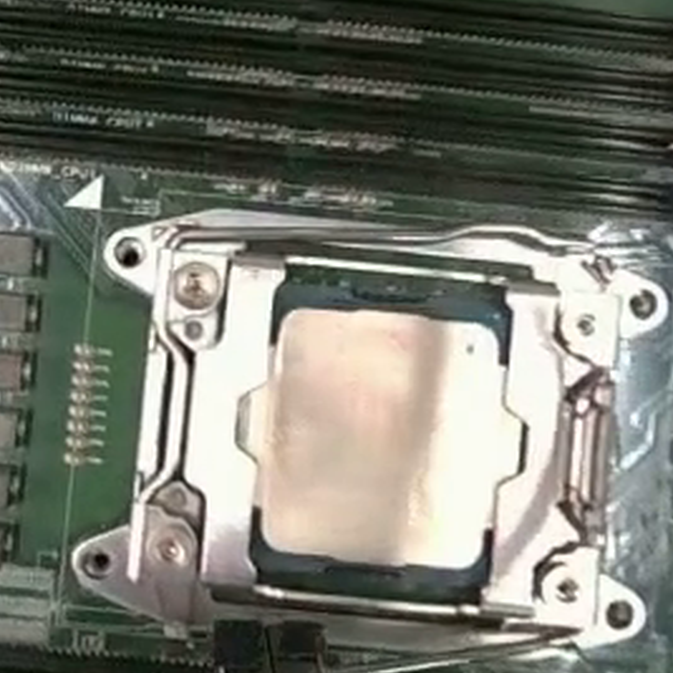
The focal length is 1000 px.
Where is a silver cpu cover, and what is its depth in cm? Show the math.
Location: (366, 434)
Endpoints: (145, 414), (612, 449)
Apparent span = √((612 - 145)² + (449 - 414)²) = 468 px
Physical span ≈ 8.3 cm
Depth = focal length · physical span / apparent span = 1000 · 8.3 / 468 = 17.7 cm
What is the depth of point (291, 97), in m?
0.18
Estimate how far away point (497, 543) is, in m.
0.17
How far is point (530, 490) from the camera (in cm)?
17.4
